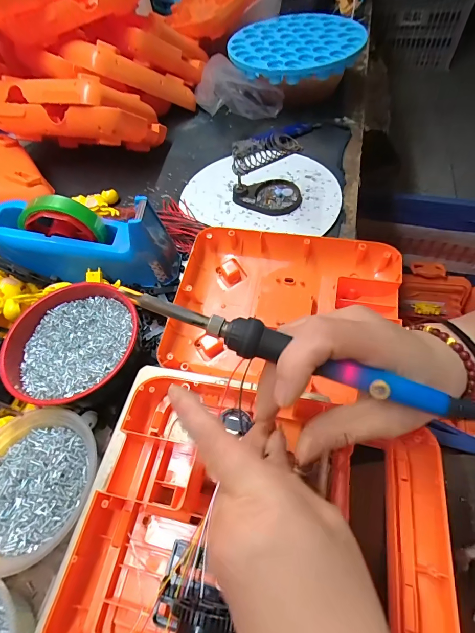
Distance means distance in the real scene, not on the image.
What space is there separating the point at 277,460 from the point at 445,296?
1.040 meters

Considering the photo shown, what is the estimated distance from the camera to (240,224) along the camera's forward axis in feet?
1.586

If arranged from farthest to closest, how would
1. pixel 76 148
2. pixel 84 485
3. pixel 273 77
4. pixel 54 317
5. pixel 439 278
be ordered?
pixel 439 278 > pixel 76 148 > pixel 273 77 > pixel 54 317 > pixel 84 485

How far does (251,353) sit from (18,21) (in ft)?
1.917

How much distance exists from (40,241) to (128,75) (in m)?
0.335

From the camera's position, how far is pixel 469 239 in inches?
37.10

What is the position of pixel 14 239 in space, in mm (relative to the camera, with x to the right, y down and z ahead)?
(-240, -84, 367)

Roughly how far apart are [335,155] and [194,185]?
235 millimetres

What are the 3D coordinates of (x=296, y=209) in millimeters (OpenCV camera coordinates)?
(84, -153, 482)

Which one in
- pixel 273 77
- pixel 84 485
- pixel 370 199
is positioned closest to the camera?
pixel 84 485

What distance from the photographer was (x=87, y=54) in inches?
18.96

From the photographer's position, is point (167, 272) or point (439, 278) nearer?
point (167, 272)

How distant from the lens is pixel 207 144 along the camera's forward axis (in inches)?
23.53

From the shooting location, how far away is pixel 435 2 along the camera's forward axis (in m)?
1.744

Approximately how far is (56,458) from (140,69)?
0.572 metres

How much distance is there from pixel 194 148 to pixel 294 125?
7.02 inches

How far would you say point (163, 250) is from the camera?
40.0 cm

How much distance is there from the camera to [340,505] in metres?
0.250

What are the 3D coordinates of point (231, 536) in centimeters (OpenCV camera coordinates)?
(-0.3, 9.3, 15.3)

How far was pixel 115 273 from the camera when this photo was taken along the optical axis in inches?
16.08

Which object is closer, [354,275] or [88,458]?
[88,458]

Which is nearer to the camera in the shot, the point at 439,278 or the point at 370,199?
the point at 370,199

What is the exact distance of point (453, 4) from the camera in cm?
170.2
